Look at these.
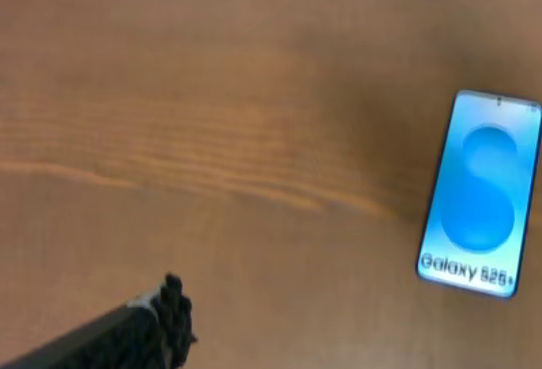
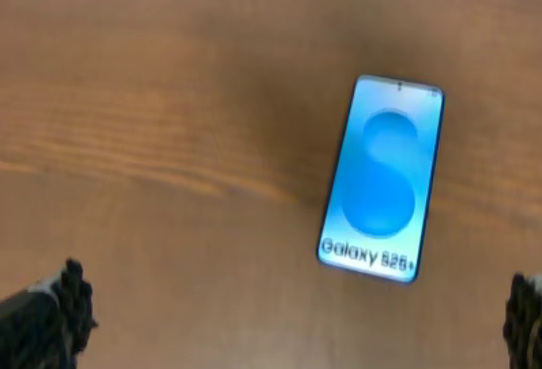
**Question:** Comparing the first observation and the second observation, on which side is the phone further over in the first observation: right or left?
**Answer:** Right.

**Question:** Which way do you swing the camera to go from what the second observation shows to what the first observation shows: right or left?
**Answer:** Left.

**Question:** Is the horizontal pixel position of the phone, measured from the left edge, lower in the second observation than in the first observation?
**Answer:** Yes.

